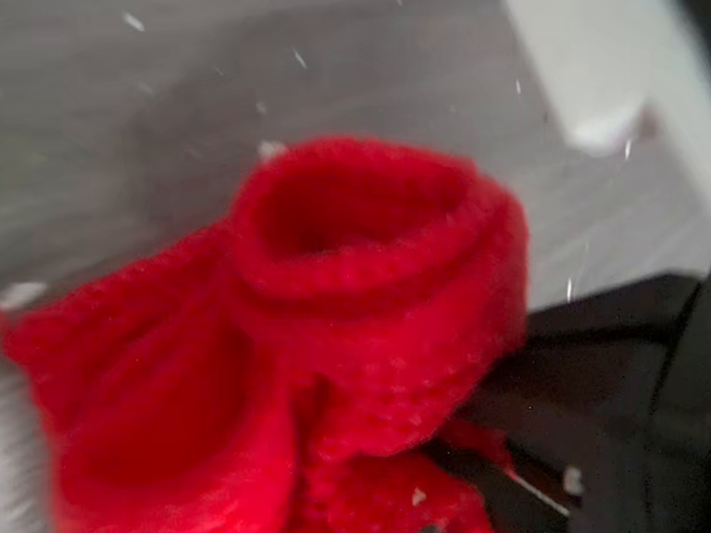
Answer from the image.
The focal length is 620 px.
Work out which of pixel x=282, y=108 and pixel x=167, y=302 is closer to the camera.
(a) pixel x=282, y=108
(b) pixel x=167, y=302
(b)
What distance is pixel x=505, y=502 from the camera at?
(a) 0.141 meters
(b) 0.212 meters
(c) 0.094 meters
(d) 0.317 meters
(a)
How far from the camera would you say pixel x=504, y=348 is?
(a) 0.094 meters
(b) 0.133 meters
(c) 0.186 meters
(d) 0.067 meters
(b)
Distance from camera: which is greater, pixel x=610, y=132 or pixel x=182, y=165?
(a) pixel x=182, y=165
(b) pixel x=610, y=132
(a)
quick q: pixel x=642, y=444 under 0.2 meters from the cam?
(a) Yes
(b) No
(a)
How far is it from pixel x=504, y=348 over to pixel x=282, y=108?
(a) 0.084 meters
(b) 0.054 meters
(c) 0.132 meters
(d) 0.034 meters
(a)
